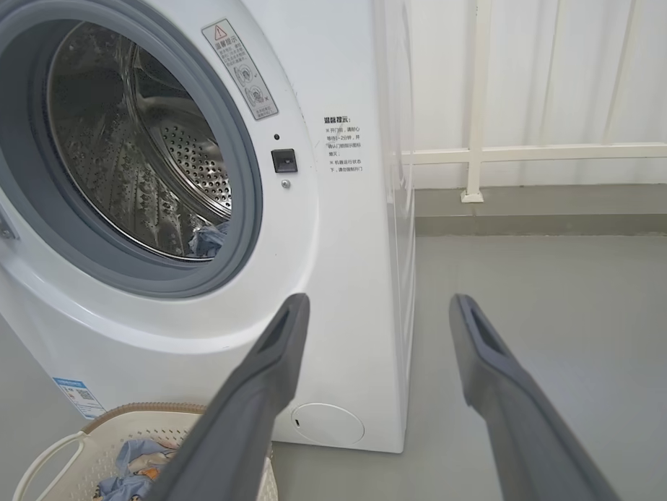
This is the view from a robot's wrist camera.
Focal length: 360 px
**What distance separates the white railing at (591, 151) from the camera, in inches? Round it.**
37

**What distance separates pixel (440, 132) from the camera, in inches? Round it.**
41

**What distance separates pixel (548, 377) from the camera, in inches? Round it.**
24

